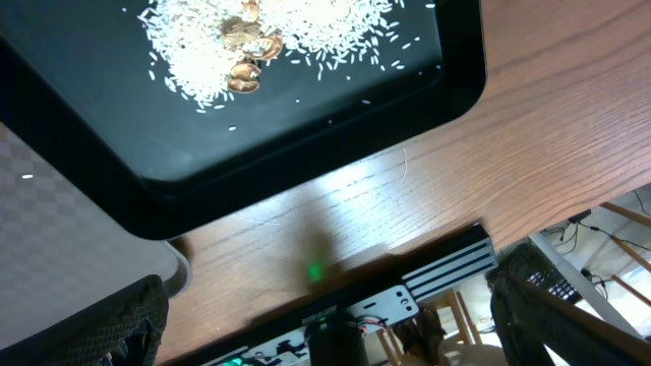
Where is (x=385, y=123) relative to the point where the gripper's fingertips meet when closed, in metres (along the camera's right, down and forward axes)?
(0.047, -0.078, 0.152)

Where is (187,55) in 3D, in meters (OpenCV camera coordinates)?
(-0.086, -0.081, 0.210)

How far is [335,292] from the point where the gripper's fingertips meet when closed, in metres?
0.312

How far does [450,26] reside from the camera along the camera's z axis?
0.219 metres

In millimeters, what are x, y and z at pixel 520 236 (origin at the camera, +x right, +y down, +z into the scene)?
(233, 65, 386)

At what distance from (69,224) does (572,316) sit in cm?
33.5

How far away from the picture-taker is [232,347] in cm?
40.1

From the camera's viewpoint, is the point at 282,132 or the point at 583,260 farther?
the point at 583,260

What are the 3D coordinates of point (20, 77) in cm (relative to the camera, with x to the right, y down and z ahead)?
(-18.2, -6.3, 19.8)

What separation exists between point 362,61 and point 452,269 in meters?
0.256

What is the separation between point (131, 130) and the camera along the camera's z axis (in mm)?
236

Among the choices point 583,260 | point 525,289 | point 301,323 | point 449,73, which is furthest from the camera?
point 583,260

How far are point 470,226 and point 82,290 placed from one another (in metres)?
0.405

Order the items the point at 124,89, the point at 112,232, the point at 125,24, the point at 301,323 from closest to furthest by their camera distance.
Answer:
1. the point at 125,24
2. the point at 124,89
3. the point at 112,232
4. the point at 301,323

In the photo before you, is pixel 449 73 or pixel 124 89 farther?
pixel 449 73

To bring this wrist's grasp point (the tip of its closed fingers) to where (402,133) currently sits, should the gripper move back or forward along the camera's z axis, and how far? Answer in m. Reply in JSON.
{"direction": "forward", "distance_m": 0.138}

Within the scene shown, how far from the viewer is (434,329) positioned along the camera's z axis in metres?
1.392

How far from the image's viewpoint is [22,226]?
0.269 m

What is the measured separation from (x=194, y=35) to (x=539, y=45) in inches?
9.76

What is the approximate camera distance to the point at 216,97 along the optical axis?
0.230 meters

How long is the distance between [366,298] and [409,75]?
0.236 metres

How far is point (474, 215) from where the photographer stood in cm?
35.1

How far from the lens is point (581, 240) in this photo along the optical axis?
5.585 ft

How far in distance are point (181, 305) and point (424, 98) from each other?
32.7 centimetres

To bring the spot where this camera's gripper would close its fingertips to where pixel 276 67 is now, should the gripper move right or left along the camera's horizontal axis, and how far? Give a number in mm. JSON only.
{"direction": "left", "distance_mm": 31}

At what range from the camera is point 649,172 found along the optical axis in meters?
0.357
